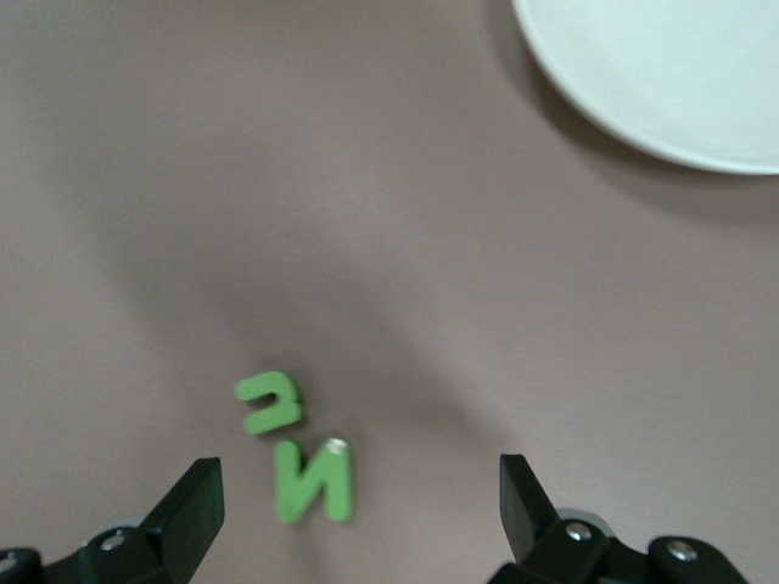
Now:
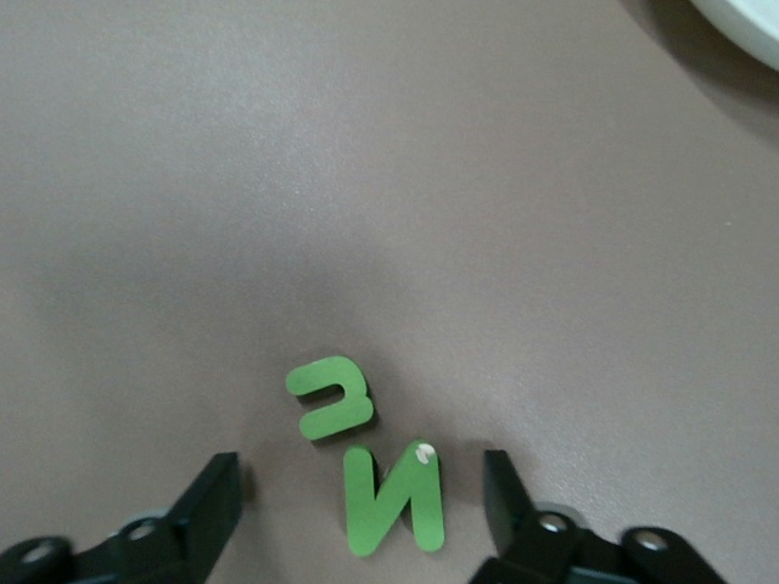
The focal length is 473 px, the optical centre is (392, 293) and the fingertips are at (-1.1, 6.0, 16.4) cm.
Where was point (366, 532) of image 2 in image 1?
[292, 505]
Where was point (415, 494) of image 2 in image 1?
[330, 477]
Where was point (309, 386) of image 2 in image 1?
[252, 393]
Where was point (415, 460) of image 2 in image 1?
[329, 451]
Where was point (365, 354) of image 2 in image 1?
[298, 369]
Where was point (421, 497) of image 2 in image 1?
[334, 479]
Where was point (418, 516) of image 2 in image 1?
[331, 494]
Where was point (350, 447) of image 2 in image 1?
[282, 439]
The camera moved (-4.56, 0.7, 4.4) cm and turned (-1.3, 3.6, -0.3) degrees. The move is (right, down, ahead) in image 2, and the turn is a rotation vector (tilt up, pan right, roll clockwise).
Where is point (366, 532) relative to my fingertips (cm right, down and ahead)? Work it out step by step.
Match in image 1: (292, 505)
Lens distortion: small
Corrected for the turn = (292, 505) rotated by (1.3, -3.6, 0.3) degrees = (261, 495)
Parallax in x = 261 - 366 = -105 px
Pixels from centre = 261 - 392 = -131 px
Depth = (focal length * move right - pixels from centre * move ahead) / parallax = (473 * (-4.56) - (-131) * 4.4) / (-105) = (-2156.88 - (-576.4)) / (-105) = -1580.48 / (-105) = 15.1 cm
Right of the camera = (x - centre x) * depth / focal length = (366 - 392) * 15.1 / 473 = -0.8 cm
Down from the camera = (y - centre y) * depth / focal length = (532 - 293) * 15.1 / 473 = 7.6 cm
From the fingertips = (right, down, depth) - fingertips = (-0.8, 7.6, 15.1) - (-1.1, 6.0, 16.4) = (0.3, 1.6, -1.3) cm
Between the fingers? maybe
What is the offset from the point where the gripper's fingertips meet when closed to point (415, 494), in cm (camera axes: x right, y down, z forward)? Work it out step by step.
Match in image 1: (330, 477)
Lens distortion: small
Corrected for the turn = (330, 477) rotated by (1.3, -3.6, 0.3) degrees = (299, 466)
Parallax in x = 299 - 415 = -116 px
Pixels from centre = 299 - 392 = -93 px
Depth = (focal length * move right - pixels from centre * move ahead) / parallax = (473 * (-4.56) - (-93) * 4.4) / (-116) = (-2156.88 - (-409.2)) / (-116) = -1747.68 / (-116) = 15.1 cm
Right of the camera = (x - centre x) * depth / focal length = (415 - 392) * 15.1 / 473 = 0.7 cm
Down from the camera = (y - centre y) * depth / focal length = (494 - 293) * 15.1 / 473 = 6.4 cm
From the fingertips = (right, down, depth) - fingertips = (0.7, 6.4, 15.1) - (-1.1, 6.0, 16.4) = (1.8, 0.4, -1.3) cm
Between the fingers? yes
